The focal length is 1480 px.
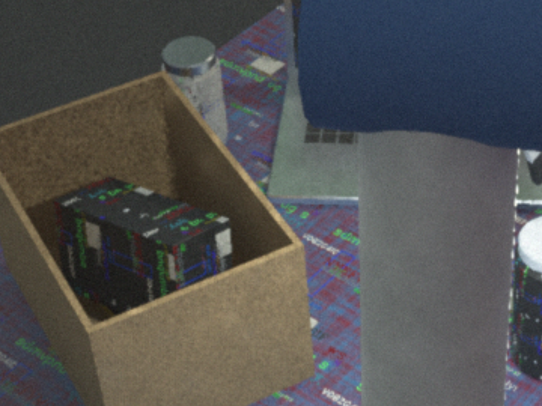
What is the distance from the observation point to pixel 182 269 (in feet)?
4.429

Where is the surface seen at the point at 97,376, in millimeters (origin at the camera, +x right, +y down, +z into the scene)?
(-147, 147, 1272)

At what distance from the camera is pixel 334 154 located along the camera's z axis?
1.624 meters

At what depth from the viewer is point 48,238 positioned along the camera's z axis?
154.8 cm

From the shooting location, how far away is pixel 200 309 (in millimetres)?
1276

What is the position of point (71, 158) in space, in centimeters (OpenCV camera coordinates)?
(-19.9, -4.5, 150.0)

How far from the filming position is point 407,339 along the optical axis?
791mm

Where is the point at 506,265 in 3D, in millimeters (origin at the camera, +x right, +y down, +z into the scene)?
(125, 33, 782)

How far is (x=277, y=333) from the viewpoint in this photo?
134.2 centimetres

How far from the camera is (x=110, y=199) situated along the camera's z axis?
1432 millimetres

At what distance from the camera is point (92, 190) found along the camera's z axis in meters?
1.453

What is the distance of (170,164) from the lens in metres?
1.565
